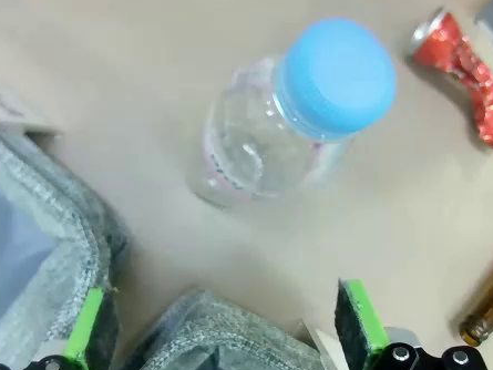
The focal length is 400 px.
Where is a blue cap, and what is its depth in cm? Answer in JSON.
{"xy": [336, 78], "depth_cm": 9.8}
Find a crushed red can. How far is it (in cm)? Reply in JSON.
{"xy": [441, 47], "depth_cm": 25.8}
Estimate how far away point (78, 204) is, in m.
0.176
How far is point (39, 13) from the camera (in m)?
0.263
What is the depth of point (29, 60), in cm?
25.7
